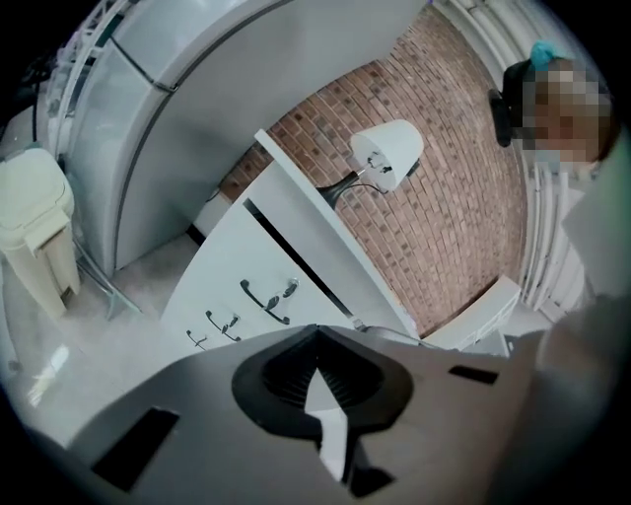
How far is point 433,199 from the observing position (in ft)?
2.437

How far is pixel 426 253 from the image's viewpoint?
2.940ft

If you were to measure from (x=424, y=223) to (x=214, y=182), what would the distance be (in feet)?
3.935

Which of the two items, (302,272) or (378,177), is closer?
(302,272)

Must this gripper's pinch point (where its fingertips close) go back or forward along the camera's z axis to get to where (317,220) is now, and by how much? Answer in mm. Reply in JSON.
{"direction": "forward", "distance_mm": 123}

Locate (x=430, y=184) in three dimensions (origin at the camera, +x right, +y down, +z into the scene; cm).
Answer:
(67.5, -39.1, 70.7)

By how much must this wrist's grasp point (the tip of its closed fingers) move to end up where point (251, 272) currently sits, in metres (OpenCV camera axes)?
(-0.113, -0.018, 0.124)

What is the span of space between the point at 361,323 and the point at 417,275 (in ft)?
3.089

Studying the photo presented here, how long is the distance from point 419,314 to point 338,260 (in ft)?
4.631

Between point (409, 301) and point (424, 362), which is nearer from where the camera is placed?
point (424, 362)

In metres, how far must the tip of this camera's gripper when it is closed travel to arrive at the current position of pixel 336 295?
0.172

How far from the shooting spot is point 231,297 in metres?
0.258

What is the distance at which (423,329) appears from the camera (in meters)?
1.272

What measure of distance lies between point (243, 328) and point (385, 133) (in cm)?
63.6

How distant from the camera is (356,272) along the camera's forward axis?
257 mm

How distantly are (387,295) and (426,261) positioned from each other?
3.260ft

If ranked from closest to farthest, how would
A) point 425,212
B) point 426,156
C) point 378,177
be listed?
point 378,177 → point 426,156 → point 425,212

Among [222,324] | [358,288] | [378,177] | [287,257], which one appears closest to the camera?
[287,257]

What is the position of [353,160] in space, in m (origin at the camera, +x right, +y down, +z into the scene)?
(0.191, -0.459, 0.671)

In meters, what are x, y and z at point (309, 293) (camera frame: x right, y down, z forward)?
(-0.011, 0.071, 0.244)

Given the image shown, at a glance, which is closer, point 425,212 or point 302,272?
point 302,272

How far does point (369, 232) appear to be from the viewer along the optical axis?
0.833 m

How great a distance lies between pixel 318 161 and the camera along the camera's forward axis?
67.5 centimetres

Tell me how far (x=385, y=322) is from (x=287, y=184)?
13.17 inches

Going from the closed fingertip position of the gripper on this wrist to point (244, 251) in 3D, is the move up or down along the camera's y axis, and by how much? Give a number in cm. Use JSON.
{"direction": "up", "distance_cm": 5.4}

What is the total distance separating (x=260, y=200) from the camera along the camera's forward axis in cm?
22.7

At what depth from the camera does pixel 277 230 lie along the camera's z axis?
0.253 meters
